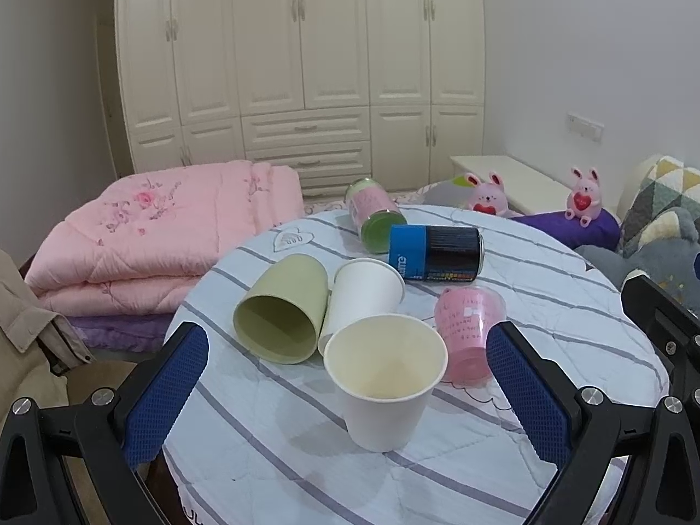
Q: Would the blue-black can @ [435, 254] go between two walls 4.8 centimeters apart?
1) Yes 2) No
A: 2) No
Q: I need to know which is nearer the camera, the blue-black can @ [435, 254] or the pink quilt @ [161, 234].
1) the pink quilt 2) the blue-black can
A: 2) the blue-black can
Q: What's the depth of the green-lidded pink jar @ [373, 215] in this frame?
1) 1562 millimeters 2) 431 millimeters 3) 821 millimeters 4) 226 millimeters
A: 2) 431 millimeters
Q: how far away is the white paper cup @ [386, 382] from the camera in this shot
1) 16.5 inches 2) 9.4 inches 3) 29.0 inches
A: 2) 9.4 inches
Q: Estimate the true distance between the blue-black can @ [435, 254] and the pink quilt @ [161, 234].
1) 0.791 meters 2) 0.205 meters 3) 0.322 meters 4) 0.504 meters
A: 1) 0.791 meters
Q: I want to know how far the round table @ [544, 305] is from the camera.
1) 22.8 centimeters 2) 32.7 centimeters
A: 2) 32.7 centimeters
